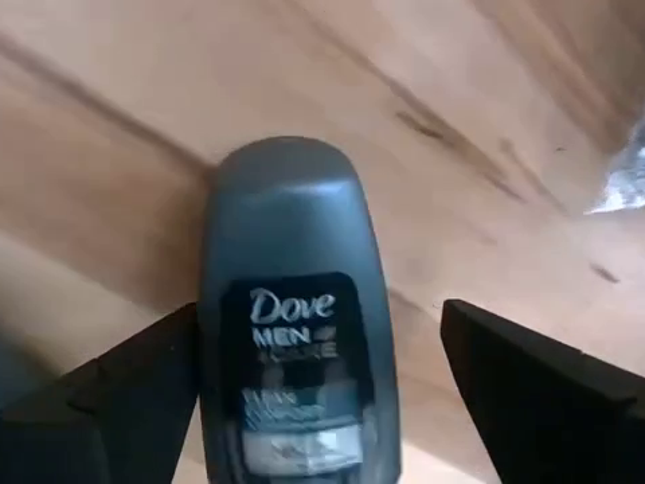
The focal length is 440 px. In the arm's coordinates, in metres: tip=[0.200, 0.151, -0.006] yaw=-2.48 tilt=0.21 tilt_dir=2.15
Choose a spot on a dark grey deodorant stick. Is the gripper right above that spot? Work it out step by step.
Dark grey deodorant stick: pixel (298, 362)
Going straight down, the gripper lands at: (333, 316)
Error right in the picture: about -0.009 m
Error up in the picture: about 0.012 m (measured parallel to the ground, though from here the point appears below the landing spot)
Picture right, in the arm's axes = (cos(yaw), sin(yaw)) = (cos(-2.48), sin(-2.48)) = (-0.789, -0.614)
Picture up, in the arm's axes = (-sin(yaw), cos(yaw)) = (0.614, -0.789)
Move = error right * picture right + error up * picture up = -0.009 * (-0.789, -0.614) + 0.012 * (0.614, -0.789) = (0.014, -0.004) m
New position = tip + move = (0.200, 0.151) + (0.014, -0.004) = (0.214, 0.147) m
Distance to move = sqrt(0.014^2 + (-0.004)^2) = 0.015 m
Lined up (within 0.02 m)? 0.015 < 0.02, so yes
